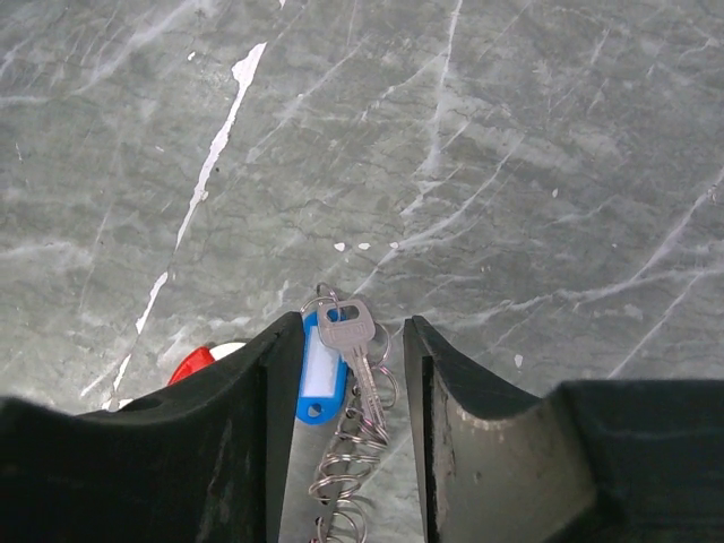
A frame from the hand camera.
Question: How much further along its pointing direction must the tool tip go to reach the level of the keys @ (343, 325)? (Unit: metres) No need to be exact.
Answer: 0.02 metres

